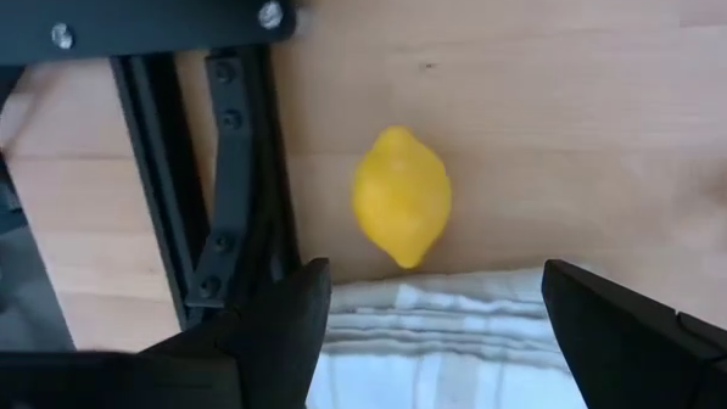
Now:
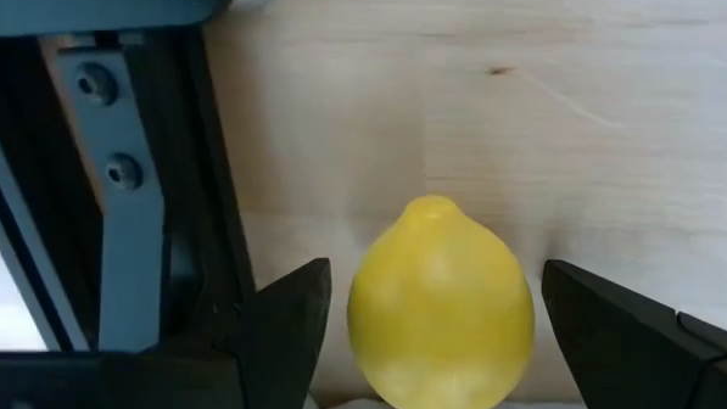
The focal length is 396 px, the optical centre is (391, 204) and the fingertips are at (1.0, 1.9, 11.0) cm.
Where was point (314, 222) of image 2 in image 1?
[330, 156]
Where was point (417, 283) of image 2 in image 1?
[387, 179]
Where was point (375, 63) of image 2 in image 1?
[362, 62]
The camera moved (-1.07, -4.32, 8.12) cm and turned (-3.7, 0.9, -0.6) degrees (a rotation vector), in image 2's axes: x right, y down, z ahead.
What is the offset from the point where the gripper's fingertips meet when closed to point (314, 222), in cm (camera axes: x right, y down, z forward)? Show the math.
Same point in image 1: (330, 156)
Lens distortion: small
With the camera's turn undone = (330, 156) rotated by (3.7, -0.9, 0.6) degrees = (324, 129)
Parallax in y = 129 − 222 = -93 px
Pixels from centre = 129 − 204 = -75 px
Depth = (focal length × move down − pixels from centre × move ahead) ÷ parallax = (396 × (-4.32) − (-75) × 8.12) ÷ (-93) = (-1710.72 − (-609)) ÷ (-93) = -1101.72 ÷ (-93) = 11.8 cm
Right of the camera = (x − centre x) × depth ÷ focal length = (314 − 391) × 11.8 ÷ 396 = -2.3 cm
Down from the camera = (y − centre y) × depth ÷ focal length = (222 − 204) × 11.8 ÷ 396 = 0.5 cm
From the fingertips = (right, down, depth) − fingertips = (-2.3, 0.5, 11.8) − (1.0, 1.9, 11.0) = (-3.3, -1.4, 0.8) cm
Is that point where the fingertips would close? maybe
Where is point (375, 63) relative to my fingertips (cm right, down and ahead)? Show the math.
Same point in image 1: (362, 62)
Lens distortion: small, but the parallax is too slight for a reliable depth
Estimated depth ≈ 9.9 cm
Right of the camera = (x − centre x) × depth ÷ focal length = (375 − 391) × 9.9 ÷ 396 = -0.4 cm
Down from the camera = (y − centre y) × depth ÷ focal length = (63 − 204) × 9.9 ÷ 396 = -3.5 cm
From the fingertips = (right, down, depth) − fingertips = (-0.4, -3.5, 9.9) − (1.0, 1.9, 11.0) = (-1.4, -5.4, -1.1) cm
Is that point where the fingertips would close? no
